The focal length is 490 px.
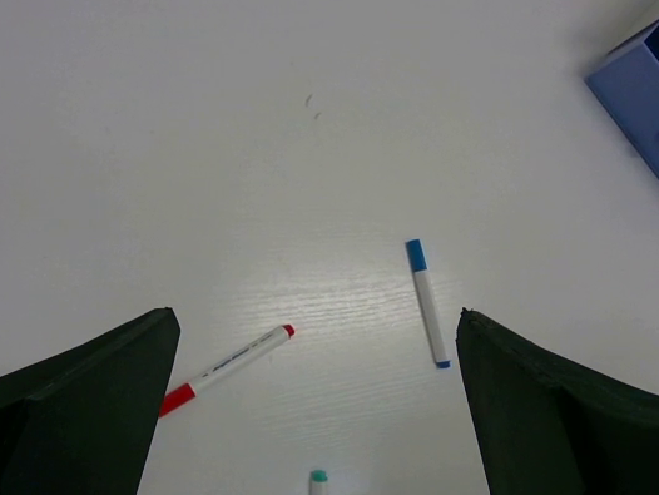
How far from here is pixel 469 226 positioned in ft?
1.62

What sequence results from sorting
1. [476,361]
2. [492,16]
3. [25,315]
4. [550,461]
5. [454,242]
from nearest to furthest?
[550,461], [476,361], [25,315], [454,242], [492,16]

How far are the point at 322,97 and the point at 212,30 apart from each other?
0.11 m

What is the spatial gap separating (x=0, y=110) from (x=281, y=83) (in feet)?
0.74

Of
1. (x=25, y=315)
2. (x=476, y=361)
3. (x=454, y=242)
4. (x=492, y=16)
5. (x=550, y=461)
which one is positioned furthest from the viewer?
(x=492, y=16)

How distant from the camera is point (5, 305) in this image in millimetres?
345

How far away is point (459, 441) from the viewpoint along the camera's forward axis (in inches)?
17.44

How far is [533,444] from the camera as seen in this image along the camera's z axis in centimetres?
9.2

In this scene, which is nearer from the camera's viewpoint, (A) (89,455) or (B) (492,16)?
(A) (89,455)

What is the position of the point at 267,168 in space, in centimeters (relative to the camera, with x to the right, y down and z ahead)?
(-5.4, -6.9, 43.3)

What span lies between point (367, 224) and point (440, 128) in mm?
138

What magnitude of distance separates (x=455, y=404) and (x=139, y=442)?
1.244ft

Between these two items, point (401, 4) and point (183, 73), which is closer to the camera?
point (183, 73)

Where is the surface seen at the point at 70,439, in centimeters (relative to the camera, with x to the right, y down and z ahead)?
(-4.8, 3.6, 9.1)

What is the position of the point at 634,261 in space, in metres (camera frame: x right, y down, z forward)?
(0.356, 0.016, 0.565)

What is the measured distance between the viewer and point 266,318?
0.41 meters

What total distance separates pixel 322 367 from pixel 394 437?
0.295 ft

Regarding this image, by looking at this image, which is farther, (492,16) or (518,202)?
(492,16)

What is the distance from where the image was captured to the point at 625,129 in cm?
60.0

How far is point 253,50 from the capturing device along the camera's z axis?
17.76 inches

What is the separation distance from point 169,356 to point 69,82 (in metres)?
0.34

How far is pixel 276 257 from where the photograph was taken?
1.375ft

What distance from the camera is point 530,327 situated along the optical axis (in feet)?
1.62
